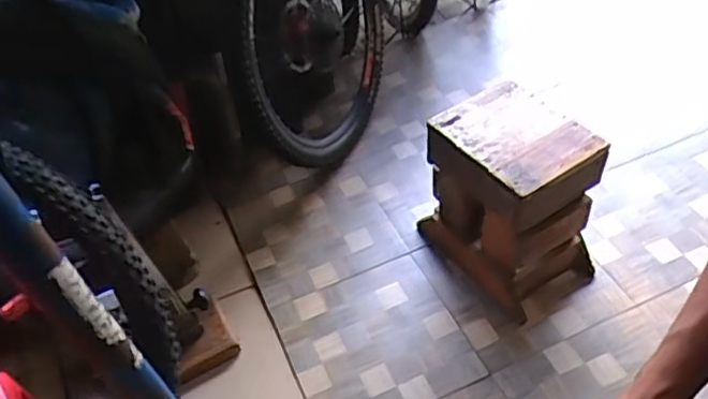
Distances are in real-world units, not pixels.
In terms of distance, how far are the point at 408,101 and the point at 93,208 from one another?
4.277 ft

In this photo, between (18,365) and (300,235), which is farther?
(300,235)

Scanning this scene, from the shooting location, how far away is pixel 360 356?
154.9cm

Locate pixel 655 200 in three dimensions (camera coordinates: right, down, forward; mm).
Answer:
(830, 1, 1810)

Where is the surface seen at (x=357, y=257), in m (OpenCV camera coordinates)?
(0.010, 0.156, 1.760)

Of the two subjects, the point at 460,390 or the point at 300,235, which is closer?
the point at 460,390

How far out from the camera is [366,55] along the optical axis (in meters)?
2.146

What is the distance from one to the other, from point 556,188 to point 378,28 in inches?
40.73

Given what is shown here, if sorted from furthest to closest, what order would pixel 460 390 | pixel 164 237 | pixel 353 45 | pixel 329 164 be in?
pixel 353 45
pixel 329 164
pixel 164 237
pixel 460 390

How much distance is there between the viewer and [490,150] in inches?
55.40

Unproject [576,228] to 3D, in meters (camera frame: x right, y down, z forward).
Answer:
(0.513, 0.068, 1.517)

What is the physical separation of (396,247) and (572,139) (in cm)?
58.0

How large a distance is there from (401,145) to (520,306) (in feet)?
2.260

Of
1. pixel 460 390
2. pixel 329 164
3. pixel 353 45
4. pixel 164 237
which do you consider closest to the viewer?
pixel 460 390

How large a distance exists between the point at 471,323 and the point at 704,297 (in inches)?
41.86

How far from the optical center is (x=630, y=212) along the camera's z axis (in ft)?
5.838

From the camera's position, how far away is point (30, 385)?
5.066 feet

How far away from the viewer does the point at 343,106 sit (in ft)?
7.291

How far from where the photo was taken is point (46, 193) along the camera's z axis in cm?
108.7

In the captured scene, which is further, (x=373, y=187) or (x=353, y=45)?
(x=353, y=45)

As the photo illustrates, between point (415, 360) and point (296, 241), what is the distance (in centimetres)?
48.5

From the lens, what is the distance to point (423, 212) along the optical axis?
6.063ft

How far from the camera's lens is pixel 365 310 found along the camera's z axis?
1.642 metres
